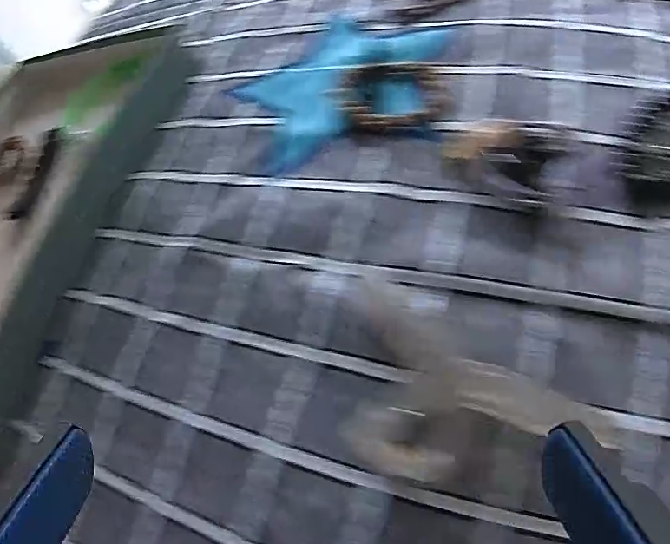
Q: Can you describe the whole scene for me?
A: A blurry view from a gripper looks down on a dark grey checked cloth with pale stripes. Several items lie on it, including a star-shaped piece with a brownish ring on top, a beige item nearer the gripper and some dark, hard-to-identify things at the right. A box or tray with a few things inside sits along the left side.
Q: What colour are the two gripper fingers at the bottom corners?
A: The gripper fingers are dark blue.
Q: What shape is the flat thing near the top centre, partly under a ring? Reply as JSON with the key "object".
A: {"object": "star"}
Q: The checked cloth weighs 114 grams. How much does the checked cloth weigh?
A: The checked cloth weighs 114 grams.
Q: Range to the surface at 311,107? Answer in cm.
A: 27.3 cm, roughly.
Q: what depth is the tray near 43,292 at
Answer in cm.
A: The tray near 43,292 sits about 25.4 cm away.
